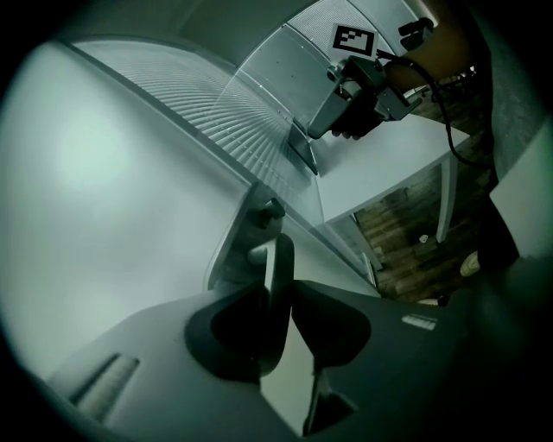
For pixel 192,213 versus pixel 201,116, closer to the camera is pixel 192,213.
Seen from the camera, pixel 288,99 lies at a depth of 1701 mm.
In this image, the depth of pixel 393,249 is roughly 751 mm.
